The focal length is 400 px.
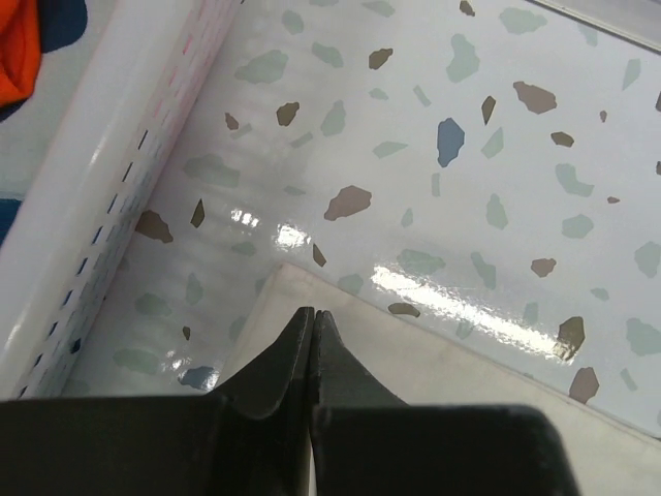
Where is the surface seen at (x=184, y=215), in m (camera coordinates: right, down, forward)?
(-0.070, -0.016, 0.183)

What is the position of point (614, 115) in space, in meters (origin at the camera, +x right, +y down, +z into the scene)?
(0.124, -0.061, 0.179)

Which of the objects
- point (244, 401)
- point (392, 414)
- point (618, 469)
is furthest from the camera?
point (618, 469)

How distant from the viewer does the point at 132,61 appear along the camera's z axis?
7.8 cm

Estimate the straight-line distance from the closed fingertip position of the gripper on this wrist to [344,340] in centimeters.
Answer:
3.7

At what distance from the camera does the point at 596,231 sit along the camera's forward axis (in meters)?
0.178

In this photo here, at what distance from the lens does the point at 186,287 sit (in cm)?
18.2

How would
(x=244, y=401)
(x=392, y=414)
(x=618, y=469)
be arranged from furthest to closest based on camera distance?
1. (x=618, y=469)
2. (x=244, y=401)
3. (x=392, y=414)

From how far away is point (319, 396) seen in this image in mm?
74

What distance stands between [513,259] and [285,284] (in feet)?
0.336

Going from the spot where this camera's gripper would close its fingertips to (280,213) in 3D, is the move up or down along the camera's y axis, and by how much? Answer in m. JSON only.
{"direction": "up", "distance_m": 0.041}

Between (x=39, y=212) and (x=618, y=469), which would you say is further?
(x=618, y=469)

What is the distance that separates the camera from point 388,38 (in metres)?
0.182

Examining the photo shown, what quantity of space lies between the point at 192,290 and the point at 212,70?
101mm

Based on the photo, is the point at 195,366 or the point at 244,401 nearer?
the point at 244,401

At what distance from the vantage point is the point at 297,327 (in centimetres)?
12.0

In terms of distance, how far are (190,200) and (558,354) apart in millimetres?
179

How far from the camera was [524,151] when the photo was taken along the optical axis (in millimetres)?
180

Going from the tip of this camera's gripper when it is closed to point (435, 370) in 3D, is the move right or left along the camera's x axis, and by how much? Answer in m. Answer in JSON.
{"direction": "right", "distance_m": 0.052}

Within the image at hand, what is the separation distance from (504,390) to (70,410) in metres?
0.180

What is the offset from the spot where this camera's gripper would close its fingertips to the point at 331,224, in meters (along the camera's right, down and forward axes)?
(0.005, -0.036, 0.033)

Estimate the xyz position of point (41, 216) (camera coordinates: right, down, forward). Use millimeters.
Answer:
(-59, -7, 79)

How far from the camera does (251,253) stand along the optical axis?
0.181 m

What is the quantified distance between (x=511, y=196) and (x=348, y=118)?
8.1cm

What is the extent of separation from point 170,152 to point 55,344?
0.308 ft

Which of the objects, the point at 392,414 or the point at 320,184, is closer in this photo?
the point at 392,414

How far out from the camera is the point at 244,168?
18.2 centimetres
